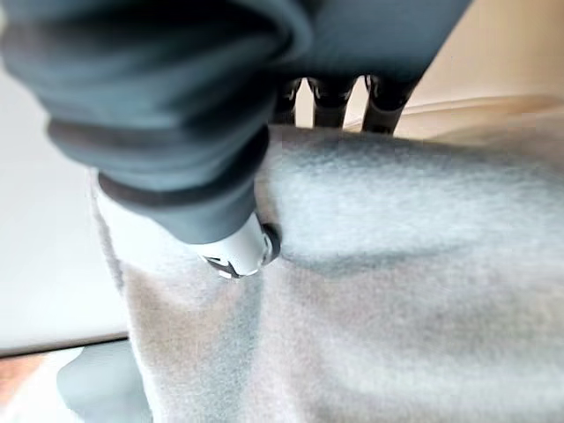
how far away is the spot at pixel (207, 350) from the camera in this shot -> about 13.3 centimetres
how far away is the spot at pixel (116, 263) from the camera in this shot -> about 15.1 centimetres
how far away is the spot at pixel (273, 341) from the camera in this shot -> about 13.7 centimetres
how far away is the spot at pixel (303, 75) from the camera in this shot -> about 7.9 centimetres
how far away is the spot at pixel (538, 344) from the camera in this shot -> about 11.4 centimetres
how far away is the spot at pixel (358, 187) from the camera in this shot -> about 11.4 centimetres
